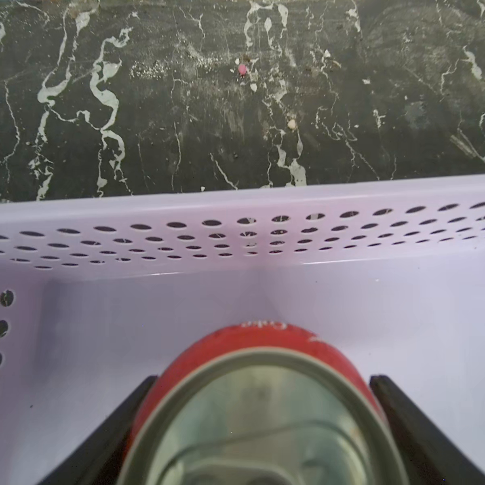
Say whether the basket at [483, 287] is less than 30 cm from the pincer tips.
yes
